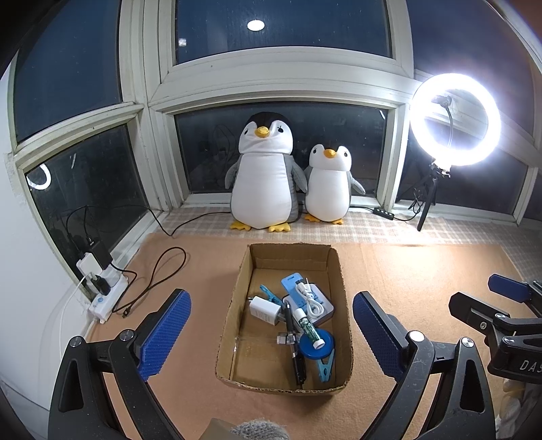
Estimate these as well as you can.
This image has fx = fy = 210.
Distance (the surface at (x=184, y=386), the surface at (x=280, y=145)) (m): 0.519
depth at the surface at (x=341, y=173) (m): 0.477
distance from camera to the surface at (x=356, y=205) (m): 0.610
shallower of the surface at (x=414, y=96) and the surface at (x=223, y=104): surface at (x=414, y=96)
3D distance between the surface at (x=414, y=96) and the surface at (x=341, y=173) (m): 0.275
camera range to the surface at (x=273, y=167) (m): 0.475
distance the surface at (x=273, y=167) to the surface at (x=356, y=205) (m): 0.302
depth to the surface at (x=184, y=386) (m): 0.232
